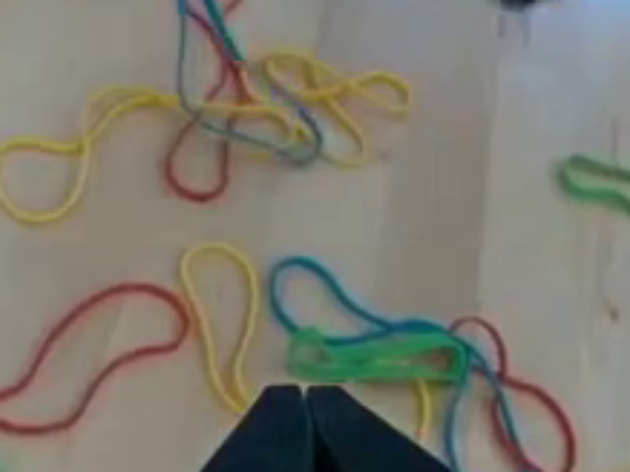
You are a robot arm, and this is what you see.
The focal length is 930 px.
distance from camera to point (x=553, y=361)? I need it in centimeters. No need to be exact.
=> 40 centimeters
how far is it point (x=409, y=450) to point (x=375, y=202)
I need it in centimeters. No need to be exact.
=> 33 centimeters
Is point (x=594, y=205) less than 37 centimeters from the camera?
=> No
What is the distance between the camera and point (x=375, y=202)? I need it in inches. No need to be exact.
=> 16 inches
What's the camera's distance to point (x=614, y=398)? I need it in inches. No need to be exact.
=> 16 inches
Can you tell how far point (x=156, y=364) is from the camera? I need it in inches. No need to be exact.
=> 13 inches
